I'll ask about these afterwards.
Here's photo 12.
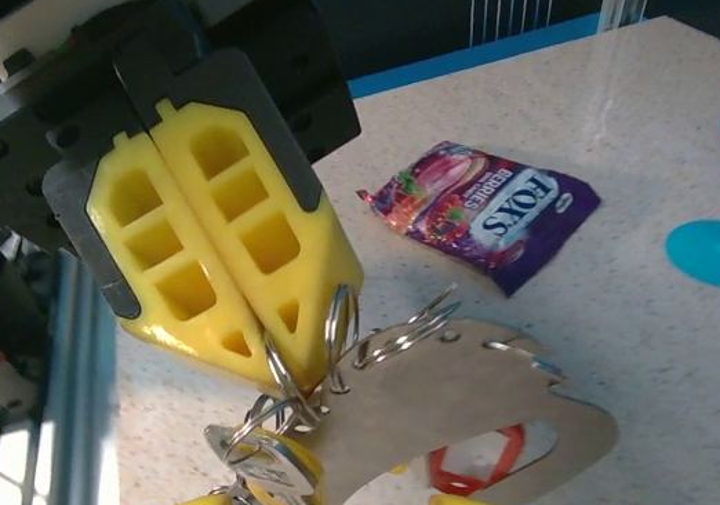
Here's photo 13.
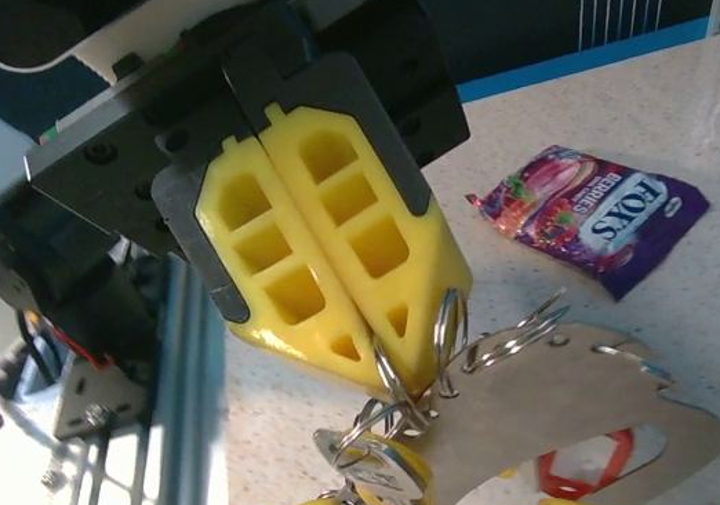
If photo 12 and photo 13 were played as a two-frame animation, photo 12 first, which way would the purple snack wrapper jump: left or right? right
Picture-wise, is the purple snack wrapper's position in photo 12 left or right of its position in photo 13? left
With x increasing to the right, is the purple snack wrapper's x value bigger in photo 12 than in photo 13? no
